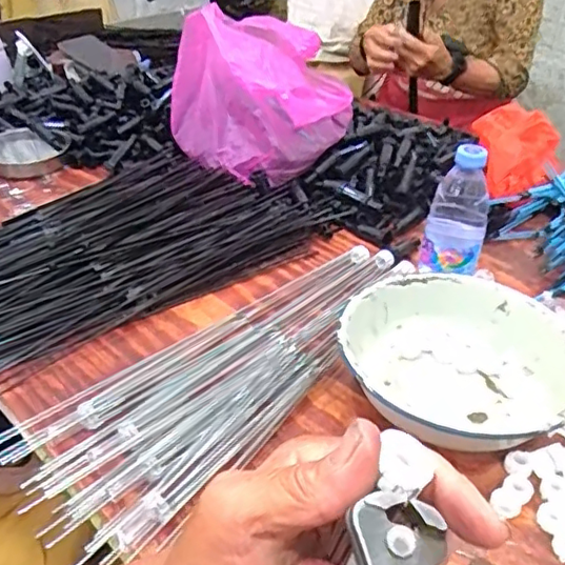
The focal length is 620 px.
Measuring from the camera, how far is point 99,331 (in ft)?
2.07

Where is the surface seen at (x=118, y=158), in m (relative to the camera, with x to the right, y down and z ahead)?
(-0.243, -0.184, 0.923)

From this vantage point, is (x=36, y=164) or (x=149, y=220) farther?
(x=36, y=164)

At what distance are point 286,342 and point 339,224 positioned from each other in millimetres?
230

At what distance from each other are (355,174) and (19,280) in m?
0.46

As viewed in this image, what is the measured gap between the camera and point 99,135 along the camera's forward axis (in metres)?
0.98

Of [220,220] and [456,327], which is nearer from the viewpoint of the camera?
[456,327]

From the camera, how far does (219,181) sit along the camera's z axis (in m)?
0.80

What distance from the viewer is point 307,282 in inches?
27.99

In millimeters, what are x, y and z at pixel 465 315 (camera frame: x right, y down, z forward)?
(184, 33, 628)

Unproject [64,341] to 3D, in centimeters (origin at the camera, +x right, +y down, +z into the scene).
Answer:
(-21.6, 5.9, 61.9)

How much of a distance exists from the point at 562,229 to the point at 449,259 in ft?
0.56

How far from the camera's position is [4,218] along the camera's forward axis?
82.2 centimetres

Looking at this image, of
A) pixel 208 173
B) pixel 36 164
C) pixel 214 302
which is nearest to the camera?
pixel 214 302

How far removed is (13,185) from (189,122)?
26.8 centimetres

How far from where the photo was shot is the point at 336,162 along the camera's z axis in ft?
2.82

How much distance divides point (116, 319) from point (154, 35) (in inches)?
37.25

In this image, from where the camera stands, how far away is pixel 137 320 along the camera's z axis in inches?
25.73

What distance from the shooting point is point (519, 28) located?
1291 millimetres

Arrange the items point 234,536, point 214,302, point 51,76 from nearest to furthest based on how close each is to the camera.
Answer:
point 234,536
point 214,302
point 51,76

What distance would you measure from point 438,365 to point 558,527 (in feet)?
0.61

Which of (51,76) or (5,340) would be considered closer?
(5,340)

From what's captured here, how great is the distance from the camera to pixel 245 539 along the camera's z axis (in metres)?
0.21
